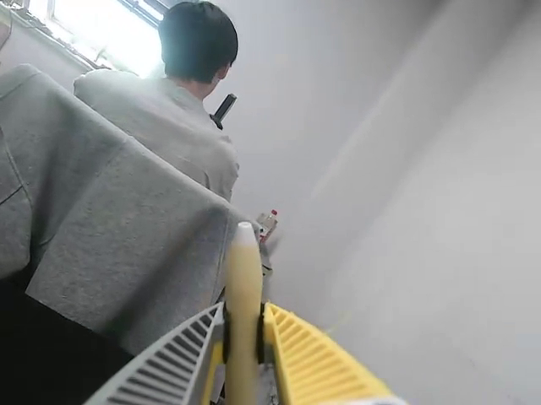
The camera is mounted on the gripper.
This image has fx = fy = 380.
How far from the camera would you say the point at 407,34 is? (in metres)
2.26 m

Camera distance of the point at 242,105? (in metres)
2.24 m

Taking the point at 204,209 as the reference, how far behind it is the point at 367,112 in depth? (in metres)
1.71 m

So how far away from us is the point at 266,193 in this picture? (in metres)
2.27 m

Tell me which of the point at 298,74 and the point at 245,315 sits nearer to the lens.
the point at 245,315

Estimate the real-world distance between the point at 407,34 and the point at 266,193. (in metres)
1.25 m

